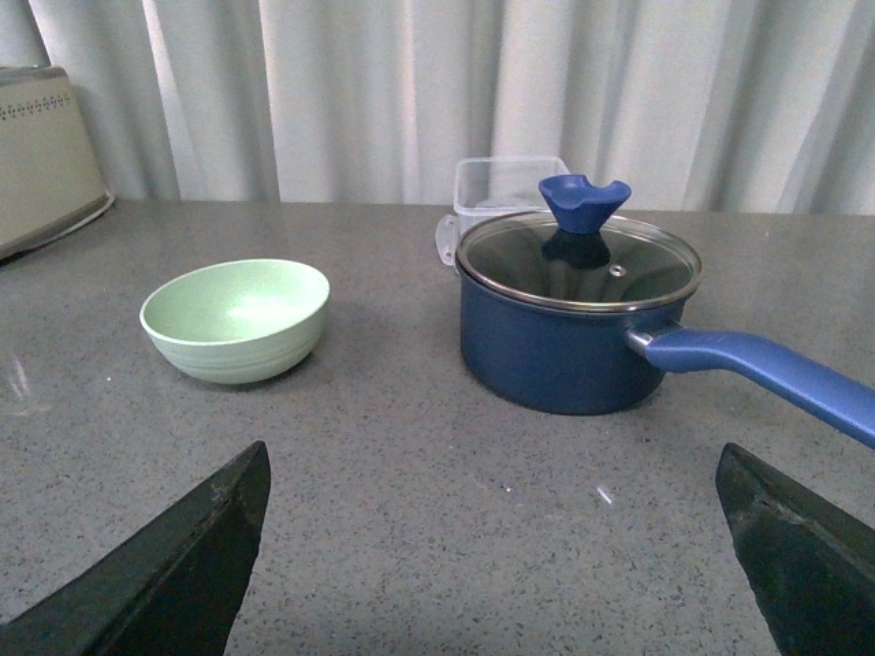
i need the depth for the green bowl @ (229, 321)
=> 45.3 cm
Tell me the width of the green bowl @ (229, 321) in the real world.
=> 12.5 cm
